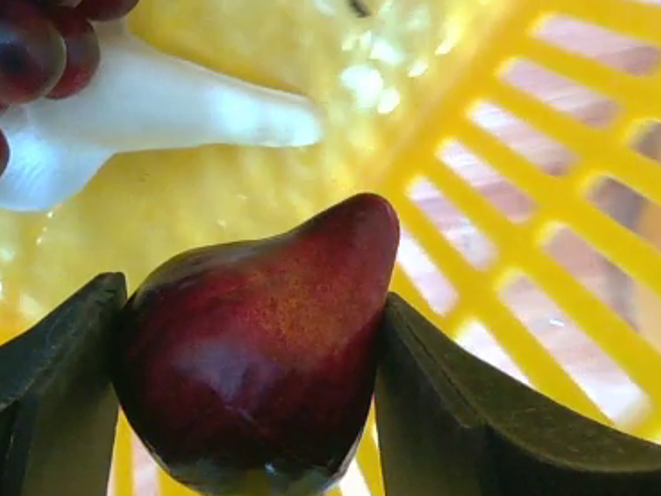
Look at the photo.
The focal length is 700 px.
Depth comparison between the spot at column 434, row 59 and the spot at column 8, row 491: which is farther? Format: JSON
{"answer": "spot at column 434, row 59"}

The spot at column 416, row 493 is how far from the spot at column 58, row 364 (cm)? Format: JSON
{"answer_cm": 5.6}

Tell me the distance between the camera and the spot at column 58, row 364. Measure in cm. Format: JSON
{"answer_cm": 9.4}

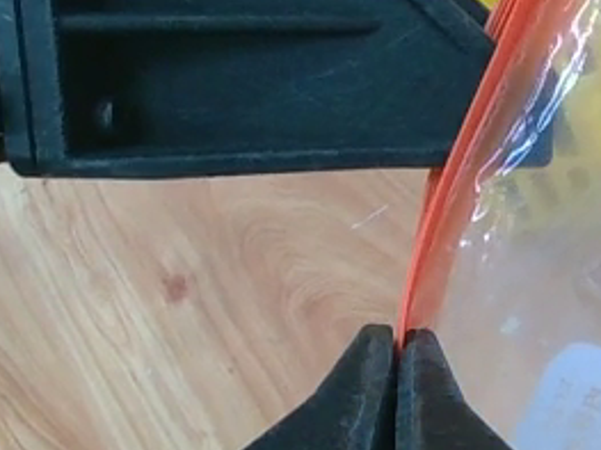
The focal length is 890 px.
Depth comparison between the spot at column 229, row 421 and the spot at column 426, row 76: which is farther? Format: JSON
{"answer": "spot at column 229, row 421"}

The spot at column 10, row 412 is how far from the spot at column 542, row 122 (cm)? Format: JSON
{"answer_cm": 38.0}

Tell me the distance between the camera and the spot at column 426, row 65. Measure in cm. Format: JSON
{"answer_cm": 14.2}

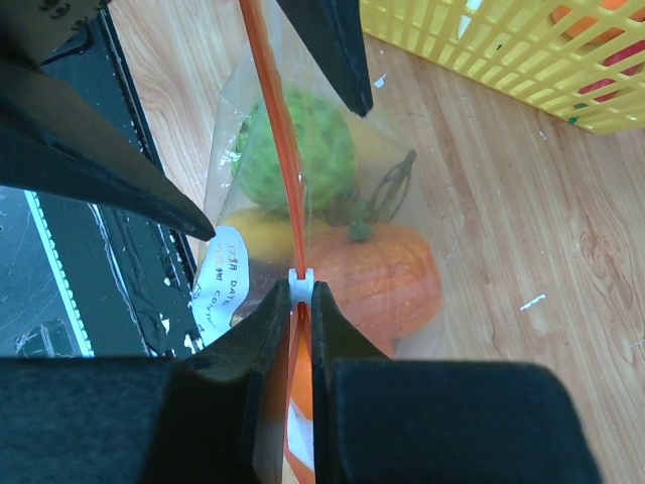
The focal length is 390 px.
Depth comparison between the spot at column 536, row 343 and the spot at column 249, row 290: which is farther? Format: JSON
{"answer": "spot at column 536, row 343"}

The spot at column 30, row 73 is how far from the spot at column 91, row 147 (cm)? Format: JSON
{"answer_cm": 2.8}

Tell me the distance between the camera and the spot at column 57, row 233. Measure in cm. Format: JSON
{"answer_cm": 38.7}

